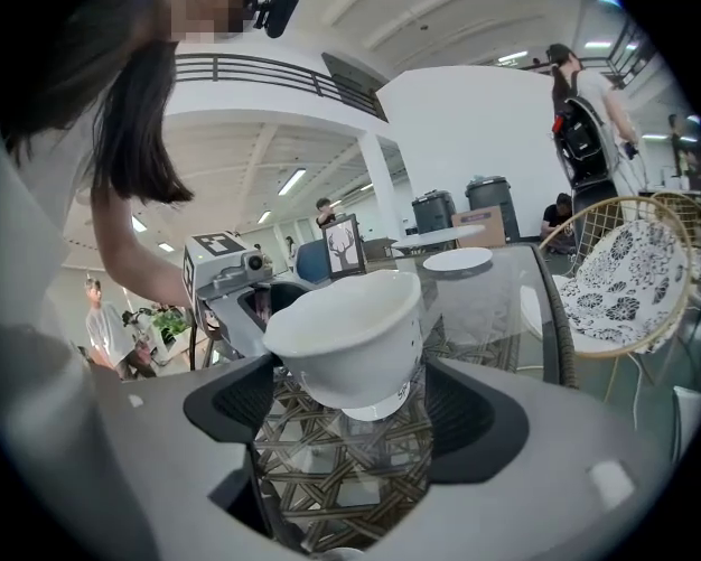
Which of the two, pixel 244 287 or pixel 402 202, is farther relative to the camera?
pixel 402 202

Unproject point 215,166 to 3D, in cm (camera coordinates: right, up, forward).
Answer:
(-214.4, 181.5, 194.2)

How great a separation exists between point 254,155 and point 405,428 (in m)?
3.22

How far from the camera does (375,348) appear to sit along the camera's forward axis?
7.0 centimetres

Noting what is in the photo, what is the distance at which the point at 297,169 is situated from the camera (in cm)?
279.2

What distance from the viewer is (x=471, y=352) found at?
13.3cm

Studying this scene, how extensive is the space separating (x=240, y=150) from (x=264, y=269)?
3.02 meters

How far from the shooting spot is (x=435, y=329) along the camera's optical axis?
0.18m

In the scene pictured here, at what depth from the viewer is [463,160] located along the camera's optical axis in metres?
2.03

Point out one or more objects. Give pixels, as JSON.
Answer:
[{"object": "cup", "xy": [351, 344]}]

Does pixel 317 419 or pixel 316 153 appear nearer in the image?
pixel 317 419

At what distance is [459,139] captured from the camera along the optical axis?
1.91m

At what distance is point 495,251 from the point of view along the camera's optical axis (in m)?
0.32

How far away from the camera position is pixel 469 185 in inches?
69.87

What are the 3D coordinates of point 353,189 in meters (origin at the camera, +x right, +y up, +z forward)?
(0.093, 2.890, 5.001)

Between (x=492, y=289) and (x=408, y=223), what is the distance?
514.5cm

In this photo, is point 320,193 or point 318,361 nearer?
point 318,361

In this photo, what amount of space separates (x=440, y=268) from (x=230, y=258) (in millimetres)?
355
